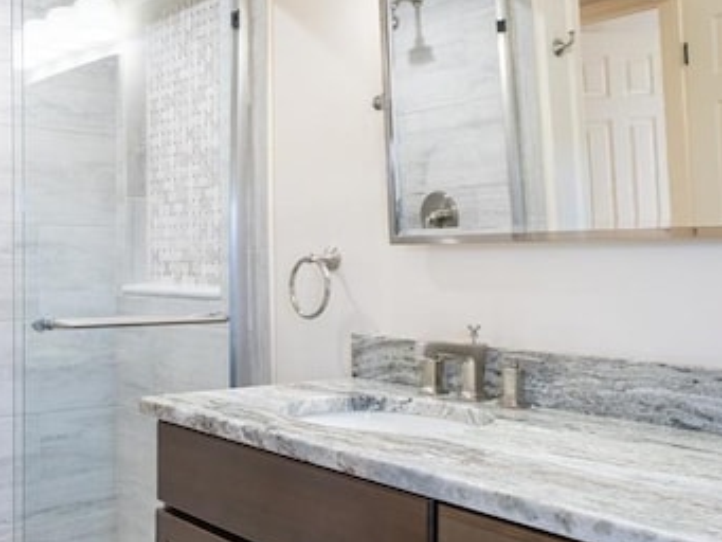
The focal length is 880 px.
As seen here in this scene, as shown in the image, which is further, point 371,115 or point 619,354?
point 371,115

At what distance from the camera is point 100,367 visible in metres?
2.23

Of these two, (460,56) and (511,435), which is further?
(460,56)

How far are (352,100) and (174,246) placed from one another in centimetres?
63

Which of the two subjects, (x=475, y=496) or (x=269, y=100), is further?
(x=269, y=100)

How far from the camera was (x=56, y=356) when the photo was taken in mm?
2152

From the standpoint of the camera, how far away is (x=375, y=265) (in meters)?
1.98

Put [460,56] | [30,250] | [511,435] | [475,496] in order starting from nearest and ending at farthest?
[475,496]
[511,435]
[460,56]
[30,250]

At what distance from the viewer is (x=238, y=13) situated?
2.36 m

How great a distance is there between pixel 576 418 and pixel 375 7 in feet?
3.39

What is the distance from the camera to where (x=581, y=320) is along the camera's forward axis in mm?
1532

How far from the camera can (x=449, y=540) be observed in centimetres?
104

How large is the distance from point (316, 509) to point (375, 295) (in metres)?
0.81

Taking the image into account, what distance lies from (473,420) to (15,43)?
4.70 ft

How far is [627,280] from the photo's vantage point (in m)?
1.45

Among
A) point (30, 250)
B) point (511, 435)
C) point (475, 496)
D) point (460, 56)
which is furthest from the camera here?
point (30, 250)

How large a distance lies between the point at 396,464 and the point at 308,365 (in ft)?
3.60

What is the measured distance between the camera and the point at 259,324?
7.67 ft

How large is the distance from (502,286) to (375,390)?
1.10 ft

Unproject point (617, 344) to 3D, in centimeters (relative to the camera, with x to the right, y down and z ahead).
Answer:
(43, 12, 147)

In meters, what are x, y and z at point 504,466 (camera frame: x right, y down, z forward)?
(0.18, 0.24, 1.10)

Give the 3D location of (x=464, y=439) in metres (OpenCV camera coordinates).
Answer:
(0.15, 0.25, 1.29)

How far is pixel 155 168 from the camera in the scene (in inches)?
90.1
